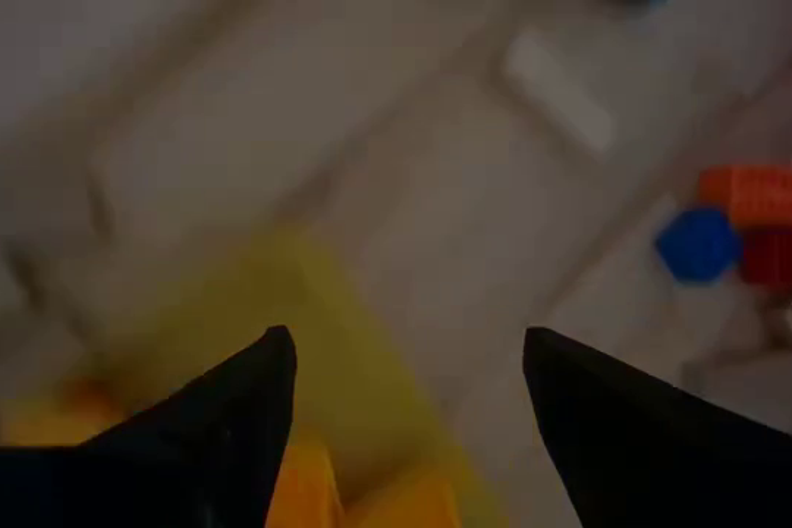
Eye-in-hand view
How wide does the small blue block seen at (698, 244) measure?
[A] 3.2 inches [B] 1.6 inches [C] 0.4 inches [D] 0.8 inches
B
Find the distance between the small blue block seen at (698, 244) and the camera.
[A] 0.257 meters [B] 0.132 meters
A
